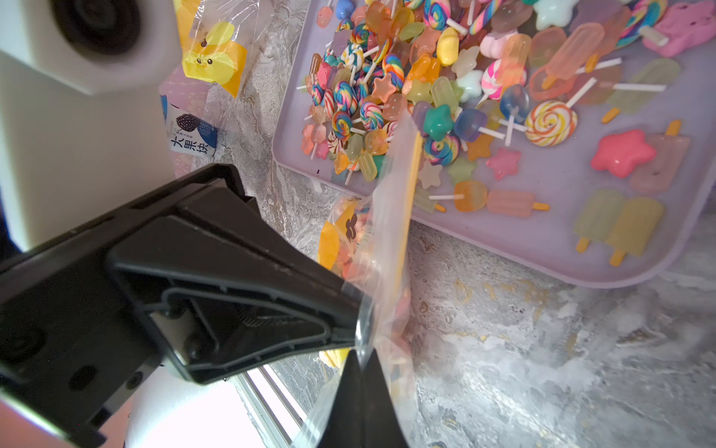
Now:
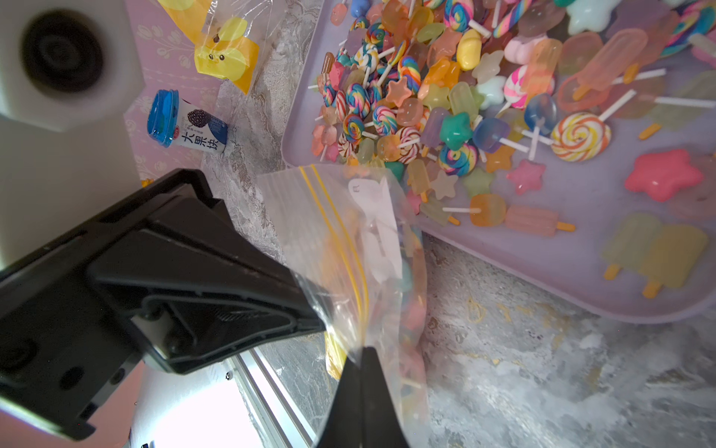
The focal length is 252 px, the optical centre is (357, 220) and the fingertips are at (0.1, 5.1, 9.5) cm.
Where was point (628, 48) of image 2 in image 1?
[588, 40]
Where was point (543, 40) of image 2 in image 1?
[514, 35]
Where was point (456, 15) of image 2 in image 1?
[434, 14]
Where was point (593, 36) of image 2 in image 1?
[558, 31]
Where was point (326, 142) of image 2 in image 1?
[316, 140]
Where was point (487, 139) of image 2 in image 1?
[467, 129]
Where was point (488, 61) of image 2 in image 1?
[465, 57]
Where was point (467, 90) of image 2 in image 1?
[447, 84]
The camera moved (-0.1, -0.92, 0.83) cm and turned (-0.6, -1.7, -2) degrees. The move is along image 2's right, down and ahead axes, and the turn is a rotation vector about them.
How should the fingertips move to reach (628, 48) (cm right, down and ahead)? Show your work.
Same point in image 1: (588, 40)
Lens distortion: small
Without the rotation = (588, 40) rotated by (0.6, 1.7, 2) degrees = (610, 39)
Parallax in x = 610 - 628 = -18 px
Pixels from centre = 610 - 357 = 253 px
Depth = (focal length * move right - pixels from centre * move ahead) / parallax = (252 * (-0.1) - 253 * 0.83) / (-18) = (-25.2 - 209.99) / (-18) = -235.19 / (-18) = 13.1 cm
Right of the camera ~ 14.1 cm
Down from the camera ~ -8.3 cm
From the fingertips = (right, down, depth) - fingertips = (14.1, -8.3, 13.1) - (0.1, 5.1, 9.5) = (14.0, -13.4, 3.6) cm
Between the fingers? no
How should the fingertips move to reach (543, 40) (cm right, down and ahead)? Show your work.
Same point in image 1: (514, 35)
Lens distortion: small, but non-square pixels can throw off triangulation
Depth ~ 15.1 cm
Right of the camera ~ 11.2 cm
Down from the camera ~ -10.1 cm
From the fingertips = (right, down, depth) - fingertips = (11.2, -10.1, 15.1) - (0.1, 5.1, 9.5) = (11.1, -15.2, 5.6) cm
Between the fingers? no
